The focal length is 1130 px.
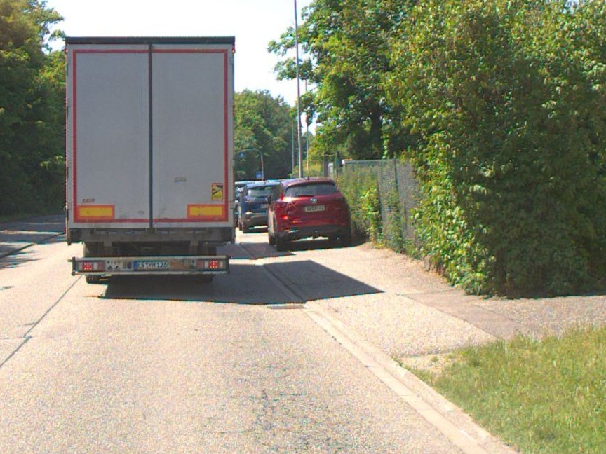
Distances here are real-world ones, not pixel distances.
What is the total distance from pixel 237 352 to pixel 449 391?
274 cm

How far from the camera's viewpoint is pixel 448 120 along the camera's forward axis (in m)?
16.2

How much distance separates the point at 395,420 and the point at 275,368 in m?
2.33

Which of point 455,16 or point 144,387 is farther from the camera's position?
point 455,16

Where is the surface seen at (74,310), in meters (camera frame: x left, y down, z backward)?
(3.03, 1.07, -14.88)

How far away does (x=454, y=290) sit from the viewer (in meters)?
16.3

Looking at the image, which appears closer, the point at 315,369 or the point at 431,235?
the point at 315,369

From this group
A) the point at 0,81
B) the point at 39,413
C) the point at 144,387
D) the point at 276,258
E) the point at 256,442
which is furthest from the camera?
the point at 0,81

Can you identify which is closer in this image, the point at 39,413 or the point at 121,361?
the point at 39,413

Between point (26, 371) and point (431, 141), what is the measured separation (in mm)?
9249

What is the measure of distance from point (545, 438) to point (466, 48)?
8.88m

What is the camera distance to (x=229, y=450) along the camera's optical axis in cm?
678

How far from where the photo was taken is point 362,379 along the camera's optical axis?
9.67m

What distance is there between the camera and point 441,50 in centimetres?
1533

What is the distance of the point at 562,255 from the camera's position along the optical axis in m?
15.0

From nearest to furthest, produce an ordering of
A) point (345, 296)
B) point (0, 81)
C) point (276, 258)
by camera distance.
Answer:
point (345, 296) → point (276, 258) → point (0, 81)

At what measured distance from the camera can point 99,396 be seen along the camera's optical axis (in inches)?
335

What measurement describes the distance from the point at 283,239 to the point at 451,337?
52.3ft

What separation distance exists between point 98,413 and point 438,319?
6.25 meters

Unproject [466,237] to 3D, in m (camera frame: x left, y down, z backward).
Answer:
(-2.20, 0.13, -15.74)

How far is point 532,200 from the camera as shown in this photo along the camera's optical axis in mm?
15236

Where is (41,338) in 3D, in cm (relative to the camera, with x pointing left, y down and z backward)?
(278, 114, -1192)

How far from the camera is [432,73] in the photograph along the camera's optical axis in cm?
1503
